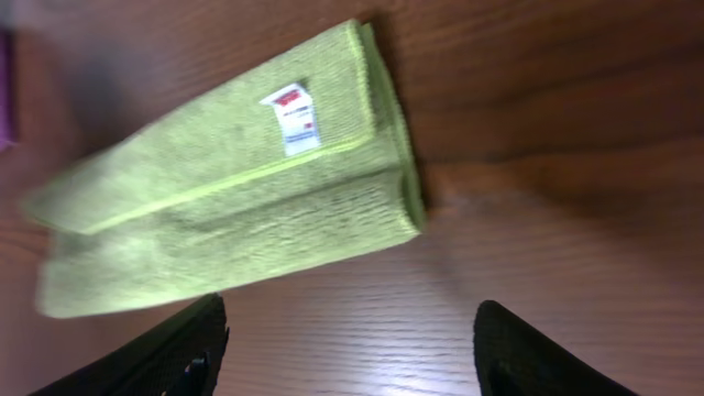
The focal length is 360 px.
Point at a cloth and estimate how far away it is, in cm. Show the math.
Position in the image: (191, 215)
Endpoints: (191, 101), (239, 285)
Size in the image = √((239 − 191)² + (285 − 101)²) = 190 px
Actual size ≈ 10.9 cm
Distance from the camera = focal length × actual size ÷ size in the image = 360 × 10.9 ÷ 190 = 20.7 cm
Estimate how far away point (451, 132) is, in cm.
16.3
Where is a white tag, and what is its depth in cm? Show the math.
Position in the image: (292, 100)
Endpoints: (280, 89), (310, 149)
Size in the image = √((310 − 280)² + (149 − 89)²) = 67 px
Actual size ≈ 3.4 cm
Distance from the camera = focal length × actual size ÷ size in the image = 360 × 3.4 ÷ 67 = 18.3 cm
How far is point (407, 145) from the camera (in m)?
0.169
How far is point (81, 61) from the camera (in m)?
0.304
